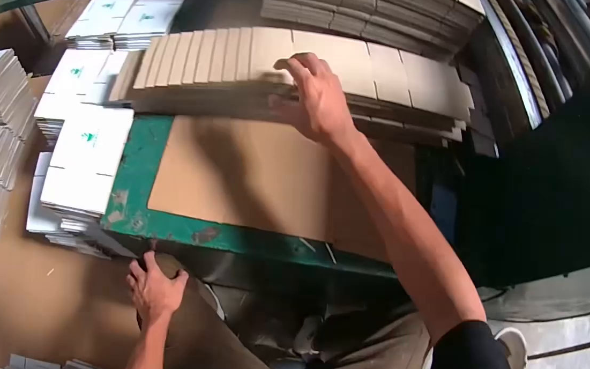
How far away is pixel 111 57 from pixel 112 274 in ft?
2.35

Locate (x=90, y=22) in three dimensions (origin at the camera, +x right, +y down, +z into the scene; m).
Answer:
(-0.550, -0.498, 0.728)

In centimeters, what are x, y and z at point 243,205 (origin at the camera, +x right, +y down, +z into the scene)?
(-9.2, 3.7, 58.1)

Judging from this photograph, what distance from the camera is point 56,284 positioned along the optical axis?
888mm

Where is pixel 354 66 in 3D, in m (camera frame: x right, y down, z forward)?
(0.114, -0.220, 0.579)

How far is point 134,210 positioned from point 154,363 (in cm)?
27.5

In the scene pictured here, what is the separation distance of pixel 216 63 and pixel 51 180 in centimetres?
38.5

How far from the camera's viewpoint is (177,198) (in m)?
0.56

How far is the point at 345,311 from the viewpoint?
113.0 cm

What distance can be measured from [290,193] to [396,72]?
0.32 m

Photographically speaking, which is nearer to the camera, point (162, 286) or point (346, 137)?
point (346, 137)

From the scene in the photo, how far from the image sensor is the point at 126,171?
57.7 centimetres

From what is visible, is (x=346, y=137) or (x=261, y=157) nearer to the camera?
(x=346, y=137)

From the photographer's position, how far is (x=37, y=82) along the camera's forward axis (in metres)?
1.20

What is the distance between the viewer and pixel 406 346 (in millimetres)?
621

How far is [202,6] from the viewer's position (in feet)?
2.59

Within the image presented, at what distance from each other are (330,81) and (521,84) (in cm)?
50.8

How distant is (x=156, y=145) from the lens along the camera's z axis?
60.9 centimetres

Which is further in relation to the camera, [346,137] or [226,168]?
[226,168]

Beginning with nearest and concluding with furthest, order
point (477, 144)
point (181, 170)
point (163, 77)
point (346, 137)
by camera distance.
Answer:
point (346, 137) → point (163, 77) → point (181, 170) → point (477, 144)

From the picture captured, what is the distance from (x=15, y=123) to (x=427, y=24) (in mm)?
1527

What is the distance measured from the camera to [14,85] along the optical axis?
103.9 cm

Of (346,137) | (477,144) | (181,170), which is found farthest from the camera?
(477,144)
